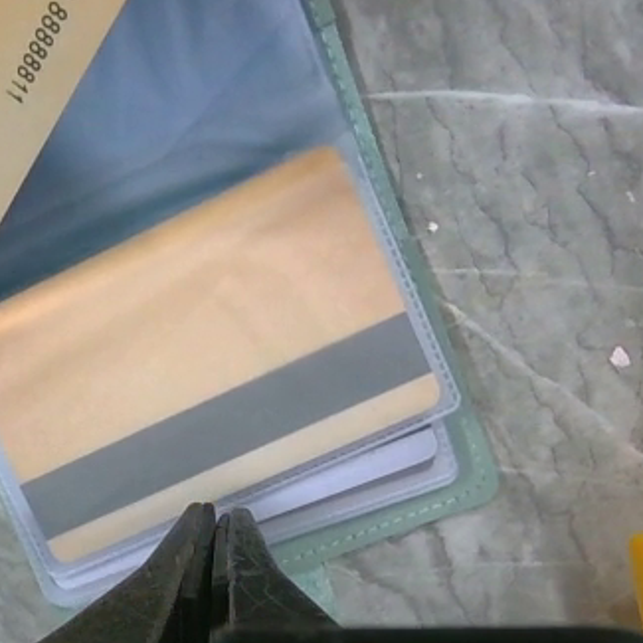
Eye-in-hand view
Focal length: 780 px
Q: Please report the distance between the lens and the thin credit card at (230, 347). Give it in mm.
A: 153 mm.
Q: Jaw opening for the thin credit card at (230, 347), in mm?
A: 54 mm, roughly.
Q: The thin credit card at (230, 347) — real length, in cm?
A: Maybe 8.5 cm.
